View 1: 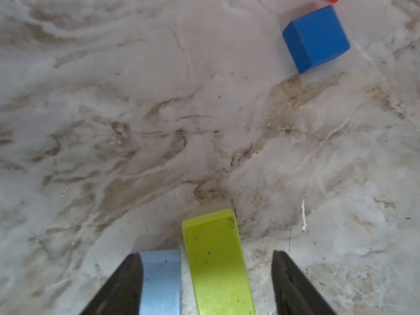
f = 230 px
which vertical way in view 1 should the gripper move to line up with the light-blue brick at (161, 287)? down
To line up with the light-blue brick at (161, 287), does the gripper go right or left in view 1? left
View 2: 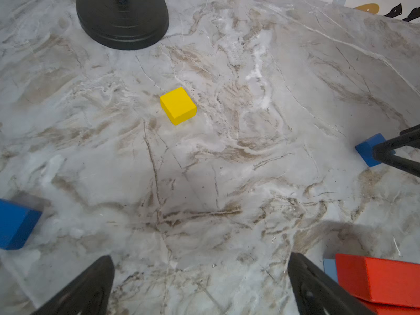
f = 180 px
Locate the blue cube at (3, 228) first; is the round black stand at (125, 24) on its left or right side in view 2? right
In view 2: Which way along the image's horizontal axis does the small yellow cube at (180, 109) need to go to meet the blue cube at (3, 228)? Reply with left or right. left
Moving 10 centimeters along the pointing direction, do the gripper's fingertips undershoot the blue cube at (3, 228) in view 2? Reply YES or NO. NO
